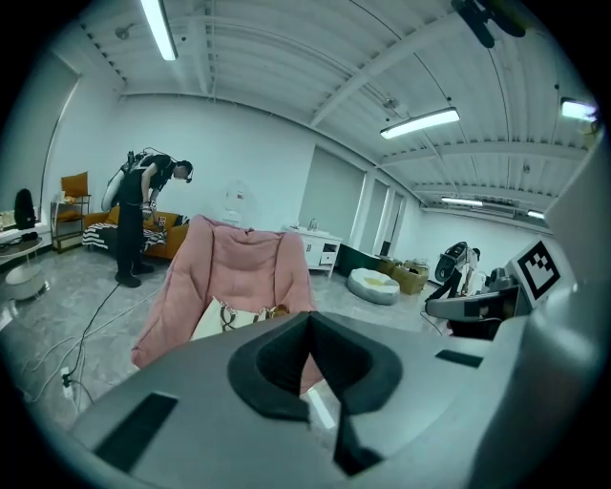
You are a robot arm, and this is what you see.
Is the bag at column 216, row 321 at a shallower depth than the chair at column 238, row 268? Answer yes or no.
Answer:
Yes.
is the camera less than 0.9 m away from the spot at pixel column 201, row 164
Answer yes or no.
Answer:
No.
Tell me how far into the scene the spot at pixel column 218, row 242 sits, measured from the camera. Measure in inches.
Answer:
Around 26.4 in.
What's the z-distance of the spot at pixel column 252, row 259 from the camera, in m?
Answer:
Around 0.731 m.
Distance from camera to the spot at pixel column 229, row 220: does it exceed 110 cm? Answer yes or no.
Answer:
Yes.
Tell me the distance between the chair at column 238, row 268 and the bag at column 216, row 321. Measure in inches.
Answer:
Around 11.5 in.
